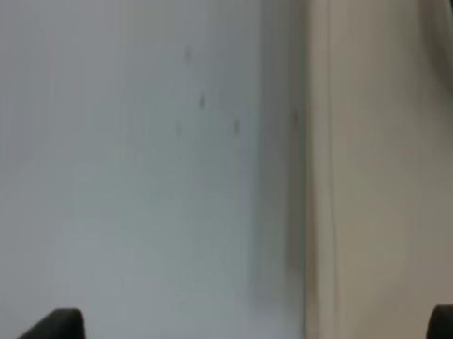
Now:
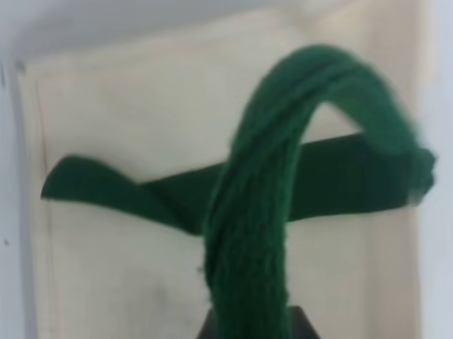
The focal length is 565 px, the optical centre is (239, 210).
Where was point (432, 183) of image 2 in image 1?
out of view
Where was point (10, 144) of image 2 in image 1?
out of view
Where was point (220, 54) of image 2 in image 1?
out of view
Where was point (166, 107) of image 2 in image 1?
out of view
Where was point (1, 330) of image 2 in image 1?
[232, 59]
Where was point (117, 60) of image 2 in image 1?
out of view
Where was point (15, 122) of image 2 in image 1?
out of view
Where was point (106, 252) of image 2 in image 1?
out of view
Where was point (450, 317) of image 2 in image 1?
out of view
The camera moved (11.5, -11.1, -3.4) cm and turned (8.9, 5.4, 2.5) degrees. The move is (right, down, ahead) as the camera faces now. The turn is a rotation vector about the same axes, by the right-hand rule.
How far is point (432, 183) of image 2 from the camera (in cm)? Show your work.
Match in image 1: out of view, so can't triangulate
Depth ≈ 37.2 cm
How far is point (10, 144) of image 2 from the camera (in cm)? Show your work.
Match in image 1: out of view, so can't triangulate
Depth ≈ 36.2 cm
